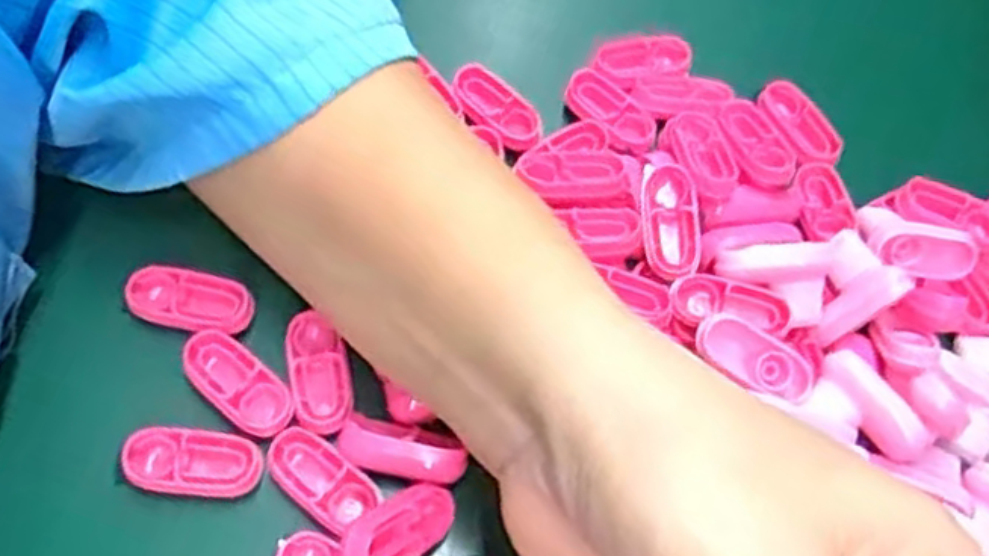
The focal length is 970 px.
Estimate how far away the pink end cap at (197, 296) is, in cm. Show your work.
Opposite edges: (124, 289), (255, 311)
Real span ≈ 3.7 cm
Span in pixels = √((255 - 124)² + (311 - 289)²) = 133 px
Depth = focal length · real span / span in pixels = 970 · 3.7 / 133 = 27.0 cm
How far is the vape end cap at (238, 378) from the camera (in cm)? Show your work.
Opposite edges: (189, 337), (285, 428)
Real span ≈ 3.6 cm
Span in pixels = √((285 - 189)² + (428 - 337)²) = 132 px
Depth = focal length · real span / span in pixels = 970 · 3.6 / 132 = 26.5 cm
